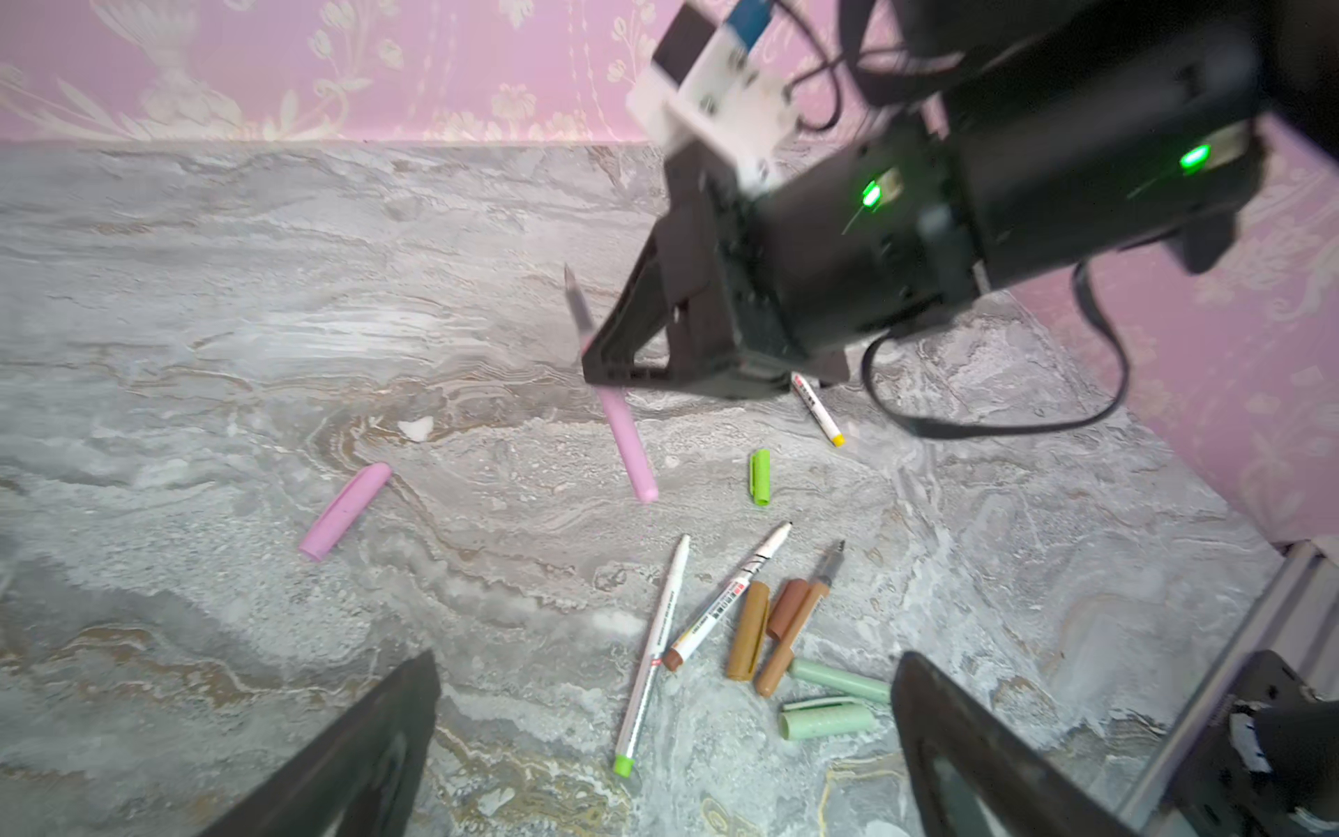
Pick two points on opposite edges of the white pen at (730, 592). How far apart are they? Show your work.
Physical size ≈ 12.7 cm
Endpoints: (666, 667), (790, 523)
Size in pixels = √((790 - 666)² + (667 - 523)²) = 190 px
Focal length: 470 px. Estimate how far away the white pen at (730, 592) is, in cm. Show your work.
Distance = focal length × physical size / size in pixels = 470 × 12.7 / 190 = 31.4 cm
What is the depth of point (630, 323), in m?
0.20
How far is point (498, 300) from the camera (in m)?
0.40
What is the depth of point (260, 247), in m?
0.36
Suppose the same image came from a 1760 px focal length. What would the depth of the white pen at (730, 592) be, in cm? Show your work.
Distance = focal length × physical size / size in pixels = 1760 × 12.7 / 190 = 117.6 cm
